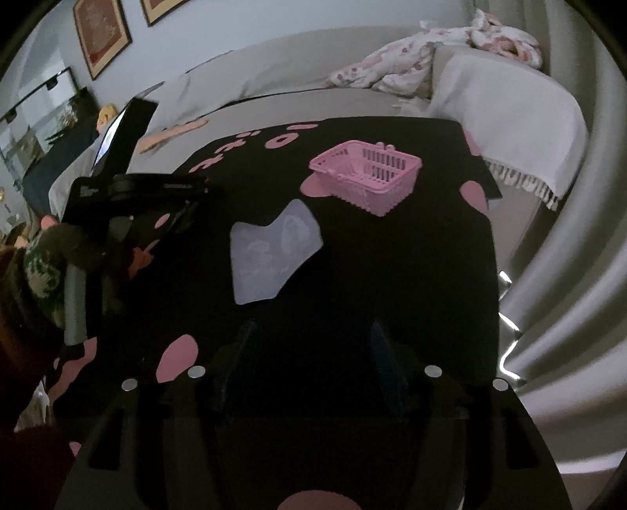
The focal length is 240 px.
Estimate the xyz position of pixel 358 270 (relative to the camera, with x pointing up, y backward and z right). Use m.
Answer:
(-0.005, -0.155, 0.029)

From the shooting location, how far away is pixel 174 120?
1035 mm

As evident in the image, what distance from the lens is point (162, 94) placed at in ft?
3.05

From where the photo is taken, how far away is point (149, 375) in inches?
5.35

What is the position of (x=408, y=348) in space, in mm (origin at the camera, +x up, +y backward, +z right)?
(-35, -91, 39)

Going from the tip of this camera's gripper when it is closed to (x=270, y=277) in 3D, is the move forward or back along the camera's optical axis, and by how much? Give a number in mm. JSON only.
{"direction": "forward", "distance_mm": 37}

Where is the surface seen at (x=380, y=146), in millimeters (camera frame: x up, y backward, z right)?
(105, -194, 60)

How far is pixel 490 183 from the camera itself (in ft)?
1.10

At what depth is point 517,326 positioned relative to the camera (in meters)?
0.51

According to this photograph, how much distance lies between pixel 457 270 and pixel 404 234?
4.7 centimetres

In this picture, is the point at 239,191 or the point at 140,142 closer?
the point at 239,191

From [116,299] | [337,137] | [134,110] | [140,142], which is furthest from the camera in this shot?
[140,142]

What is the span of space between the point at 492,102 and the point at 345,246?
0.38 meters

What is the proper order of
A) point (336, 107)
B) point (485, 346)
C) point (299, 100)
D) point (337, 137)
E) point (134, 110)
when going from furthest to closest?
point (299, 100) → point (336, 107) → point (337, 137) → point (134, 110) → point (485, 346)

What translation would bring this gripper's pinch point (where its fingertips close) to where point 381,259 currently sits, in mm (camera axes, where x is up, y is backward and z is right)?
(39, -26, 43)

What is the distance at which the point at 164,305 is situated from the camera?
180 mm

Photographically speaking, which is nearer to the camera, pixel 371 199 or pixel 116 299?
pixel 371 199

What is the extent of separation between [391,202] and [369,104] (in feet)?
1.76

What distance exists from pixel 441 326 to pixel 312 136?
32.0 cm

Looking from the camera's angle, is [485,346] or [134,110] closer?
[485,346]

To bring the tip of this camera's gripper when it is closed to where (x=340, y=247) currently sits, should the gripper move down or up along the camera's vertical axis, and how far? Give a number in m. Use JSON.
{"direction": "up", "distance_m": 0.048}

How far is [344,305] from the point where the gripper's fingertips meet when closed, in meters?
0.02

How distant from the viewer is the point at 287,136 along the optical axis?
1.184 feet

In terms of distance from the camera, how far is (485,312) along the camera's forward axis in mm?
114

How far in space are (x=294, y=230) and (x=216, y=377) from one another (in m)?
0.13

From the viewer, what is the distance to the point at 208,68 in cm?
80.4

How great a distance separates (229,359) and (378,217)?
147mm
